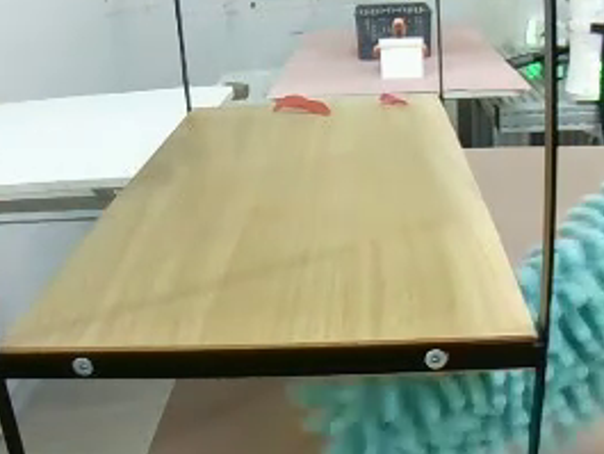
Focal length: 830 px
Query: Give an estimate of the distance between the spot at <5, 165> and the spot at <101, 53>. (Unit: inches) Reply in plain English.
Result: approx 88.8 inches
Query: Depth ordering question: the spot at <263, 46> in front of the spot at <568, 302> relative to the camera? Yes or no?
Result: no
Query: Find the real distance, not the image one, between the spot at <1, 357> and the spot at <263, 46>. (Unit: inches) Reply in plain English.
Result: It's about 134.9 inches.
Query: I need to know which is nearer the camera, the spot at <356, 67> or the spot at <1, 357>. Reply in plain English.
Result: The spot at <1, 357>.
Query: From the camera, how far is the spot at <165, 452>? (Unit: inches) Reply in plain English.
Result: 19.4 inches.
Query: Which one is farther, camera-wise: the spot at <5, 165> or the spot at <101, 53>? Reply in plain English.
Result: I think the spot at <101, 53>.
